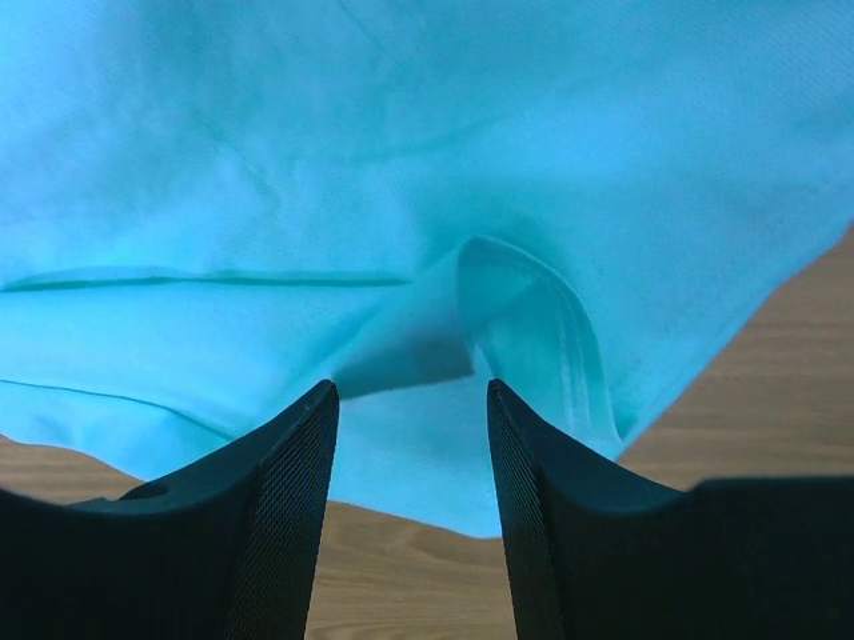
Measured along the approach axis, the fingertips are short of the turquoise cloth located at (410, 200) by 5 cm.
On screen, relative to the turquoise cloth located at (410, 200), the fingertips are lower.
